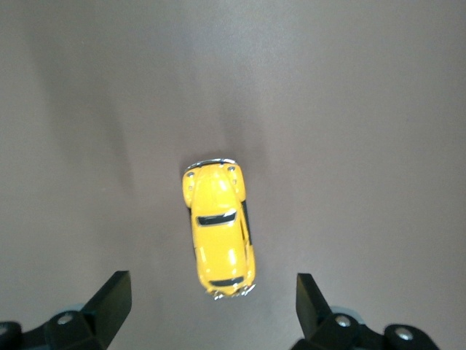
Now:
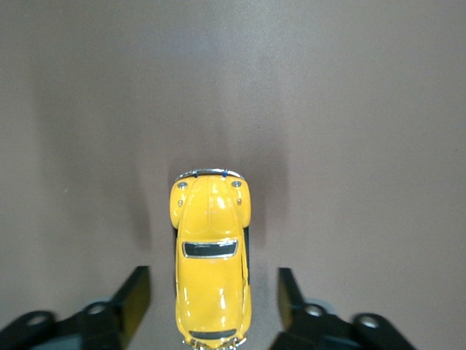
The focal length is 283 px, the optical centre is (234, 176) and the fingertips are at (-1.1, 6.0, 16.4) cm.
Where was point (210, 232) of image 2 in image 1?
[215, 207]
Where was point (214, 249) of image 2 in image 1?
[219, 219]
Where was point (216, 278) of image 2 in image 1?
[224, 240]
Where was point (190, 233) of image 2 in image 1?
[200, 210]
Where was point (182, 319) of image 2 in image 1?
[203, 275]
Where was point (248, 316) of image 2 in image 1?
[253, 267]
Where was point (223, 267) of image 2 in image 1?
[228, 231]
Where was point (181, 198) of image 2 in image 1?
[191, 184]
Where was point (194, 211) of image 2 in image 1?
[202, 193]
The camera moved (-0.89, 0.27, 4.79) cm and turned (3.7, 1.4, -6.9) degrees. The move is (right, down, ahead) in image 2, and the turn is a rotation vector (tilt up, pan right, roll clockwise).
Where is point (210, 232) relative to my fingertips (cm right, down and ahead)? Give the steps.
Match in image 1: (215, 207)
Lens distortion: small
Without the rotation = (215, 207) rotated by (-3.7, -1.4, 6.9) degrees = (203, 223)
Parallax in y = 223 - 232 = -9 px, too small to triangulate
Depth by eye ≈ 15.2 cm
Right of the camera = (x - centre x) · depth / focal length = (210 - 234) · 15.2 / 283 = -1.3 cm
Down from the camera = (y - centre y) · depth / focal length = (232 - 176) · 15.2 / 283 = 3.0 cm
From the fingertips = (right, down, depth) - fingertips = (-1.3, 3.0, 15.2) - (-1.1, 6.0, 16.4) = (-0.2, -3.0, -1.2) cm
Between the fingers? no
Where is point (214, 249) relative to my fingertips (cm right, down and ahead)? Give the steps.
Match in image 1: (219, 219)
Lens distortion: small
Without the rotation = (219, 219) rotated by (-3.7, -1.4, 6.9) degrees = (206, 235)
Parallax in y = 235 - 249 = -14 px
Pixels from centre = 235 - 176 = 59 px
Depth = (focal length · move down - pixels from centre · move ahead) / parallax = (283 · 0.27 - 59 · 4.79) / (-14) = (76.41 - 282.61) / (-14) = -206.2 / (-14) = 14.7 cm
Right of the camera = (x - centre x) · depth / focal length = (214 - 234) · 14.7 / 283 = -1.0 cm
Down from the camera = (y - centre y) · depth / focal length = (249 - 176) · 14.7 / 283 = 3.8 cm
From the fingertips = (right, down, depth) - fingertips = (-1.0, 3.8, 14.7) - (-1.1, 6.0, 16.4) = (0.1, -2.2, -1.7) cm
Between the fingers? no
